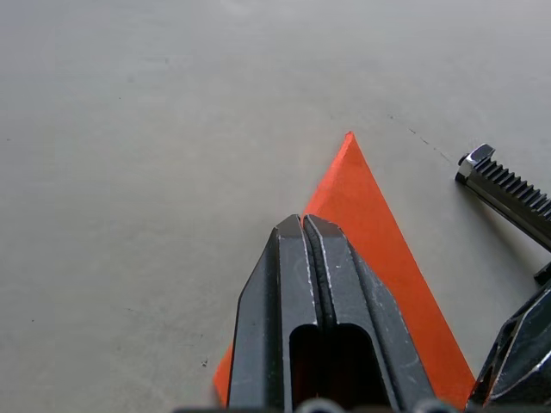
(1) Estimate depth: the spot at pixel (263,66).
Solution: 131 millimetres
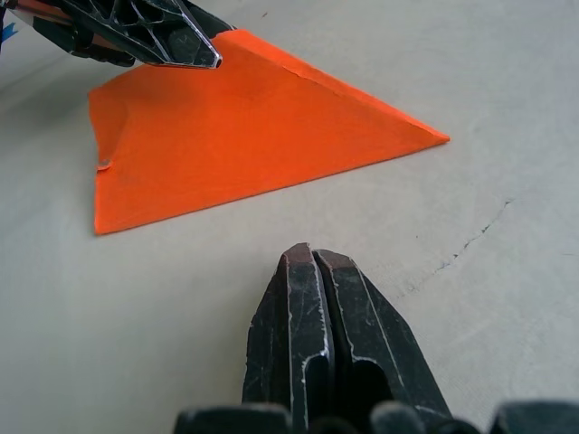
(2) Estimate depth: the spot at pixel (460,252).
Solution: 104 millimetres
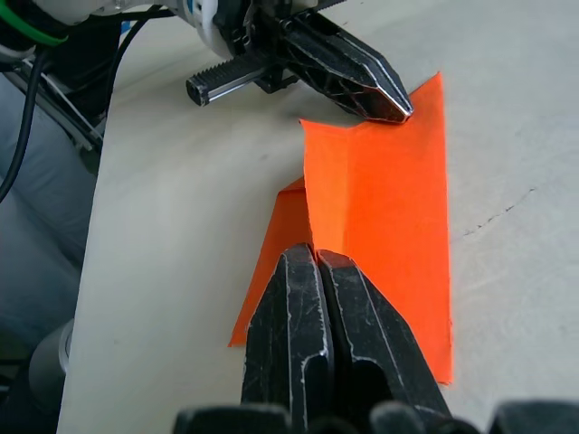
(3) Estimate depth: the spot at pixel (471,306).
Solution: 106 millimetres
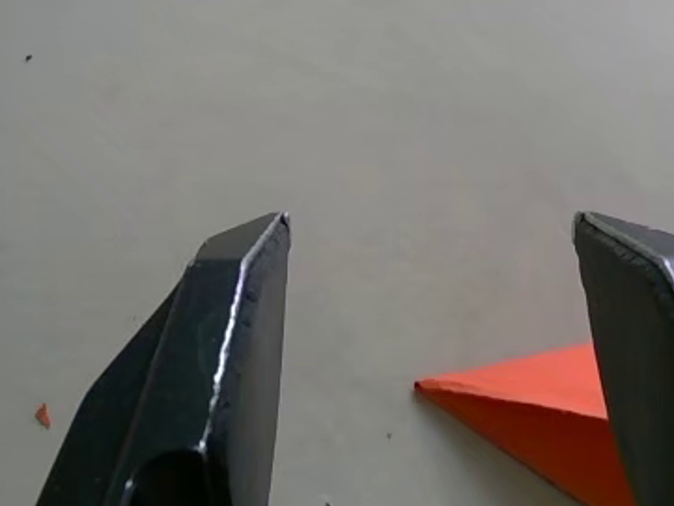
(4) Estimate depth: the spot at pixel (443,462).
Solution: 160 millimetres
